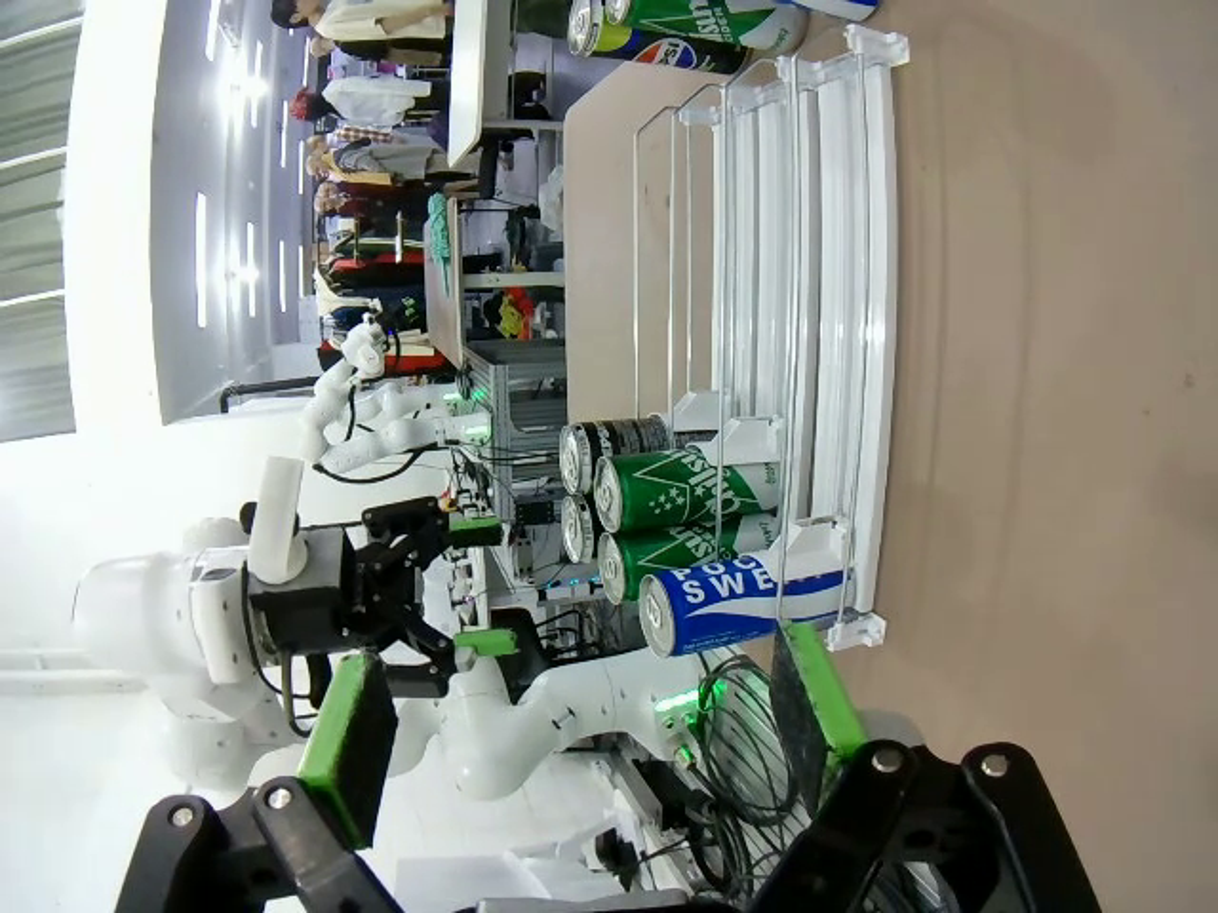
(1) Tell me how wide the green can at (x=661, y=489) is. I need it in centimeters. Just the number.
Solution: 5.0
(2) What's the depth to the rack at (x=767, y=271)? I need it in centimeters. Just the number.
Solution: 49.0
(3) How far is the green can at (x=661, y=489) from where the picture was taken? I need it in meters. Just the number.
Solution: 0.461
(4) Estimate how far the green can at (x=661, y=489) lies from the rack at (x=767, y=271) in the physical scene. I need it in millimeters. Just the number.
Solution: 183
